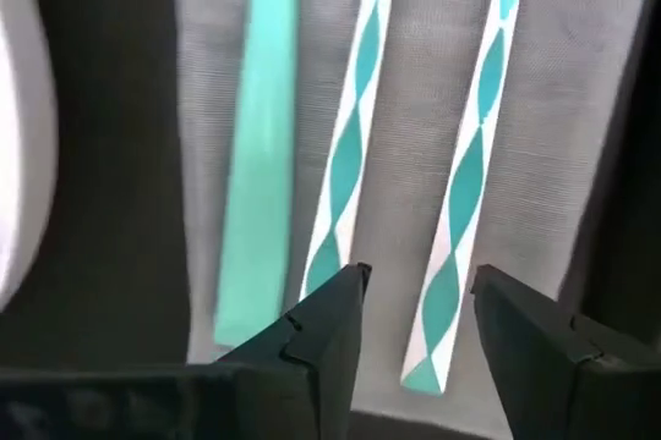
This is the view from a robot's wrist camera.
fingertips to the smooth teal handle near <253, 257> under 0.1 meters? Write 1 for yes and 0 for no.
1

I need the offset from my fingertips to the teal-and-white handle near <433, 331> along my own left/right, up/down and forward/back axes. (in metres) A rough figure will do.
Right by 0.00 meters; down by 0.02 meters; forward by 0.01 meters

